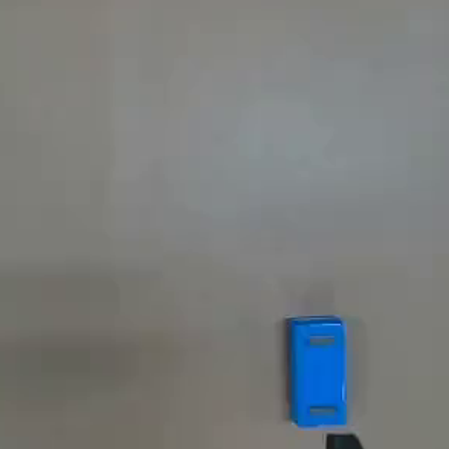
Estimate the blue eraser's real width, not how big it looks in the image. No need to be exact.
6 cm.
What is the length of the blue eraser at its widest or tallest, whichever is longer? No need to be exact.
11 cm.
